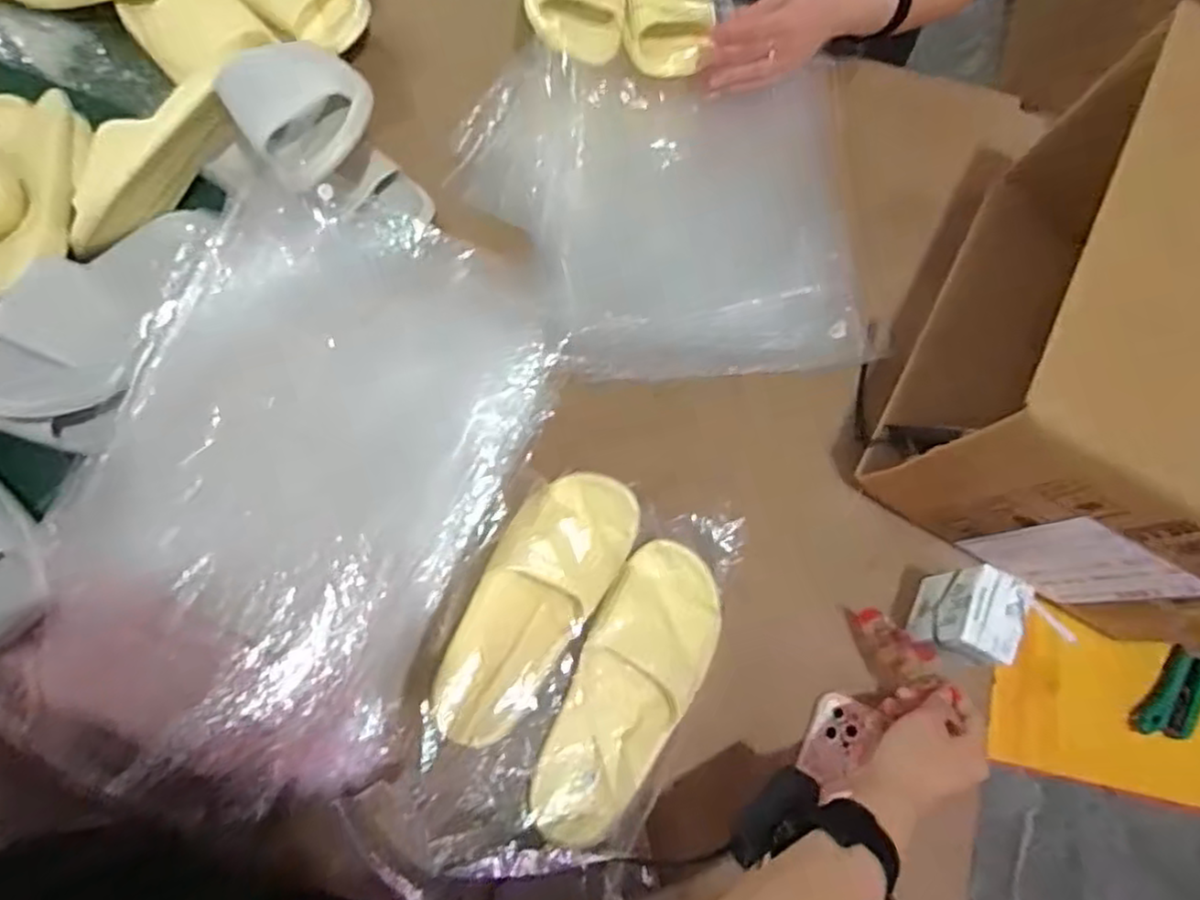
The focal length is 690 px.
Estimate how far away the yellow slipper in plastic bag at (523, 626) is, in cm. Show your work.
Opposite edges: (611, 477), (441, 737)
Real span: about 25.6 cm
Apparent span = sqrt((611 - 441)^2 + (737 - 477)^2) = 311 px
Depth = focal length * real span / apparent span = 690 * 25.6 / 311 = 56.8 cm
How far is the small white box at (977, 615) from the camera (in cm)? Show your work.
Opposite edges: (915, 593), (1024, 628)
Real span: about 9.3 cm
Apparent span = sqrt((1024 - 915)^2 + (628 - 593)^2) = 114 px
Depth = focal length * real span / apparent span = 690 * 9.3 / 114 = 56.3 cm
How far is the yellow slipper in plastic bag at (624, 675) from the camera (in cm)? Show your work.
Opposite edges: (694, 552), (548, 844)
Real span: about 26.0 cm
Apparent span = sqrt((694 - 548)^2 + (844 - 552)^2) = 326 px
Depth = focal length * real span / apparent span = 690 * 26.0 / 326 = 55.0 cm
